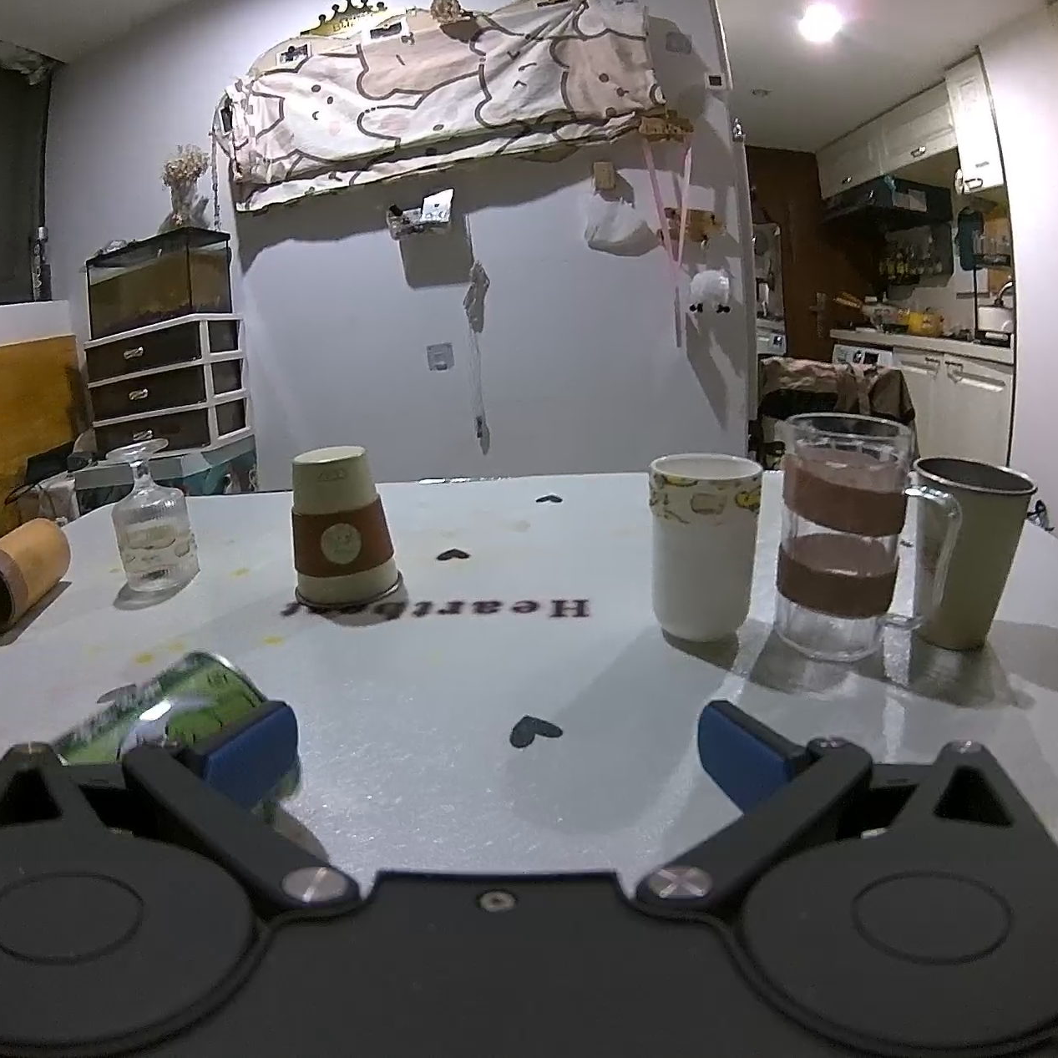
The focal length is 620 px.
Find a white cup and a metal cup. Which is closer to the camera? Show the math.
White cup: at (703, 549), depth ≈ 31.6 cm
Metal cup: at (970, 554), depth ≈ 26.4 cm
Depths: 26.4 < 31.6
Answer: metal cup
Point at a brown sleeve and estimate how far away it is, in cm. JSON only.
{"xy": [344, 541], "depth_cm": 41.6}
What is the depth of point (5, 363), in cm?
106.5
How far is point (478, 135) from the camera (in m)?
1.046
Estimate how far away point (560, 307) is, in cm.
119.7
